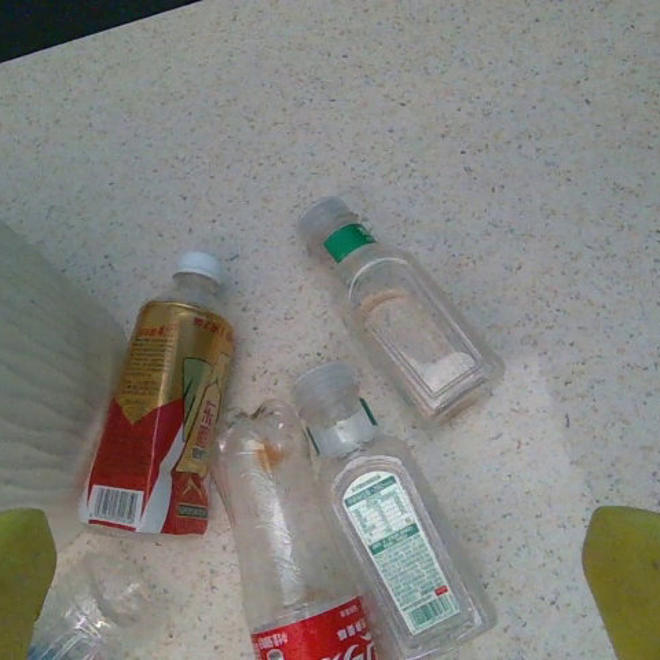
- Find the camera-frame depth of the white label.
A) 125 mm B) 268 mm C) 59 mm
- B
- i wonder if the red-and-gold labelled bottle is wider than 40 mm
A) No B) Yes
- B
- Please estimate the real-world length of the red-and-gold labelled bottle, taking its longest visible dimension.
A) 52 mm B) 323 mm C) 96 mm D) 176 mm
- D
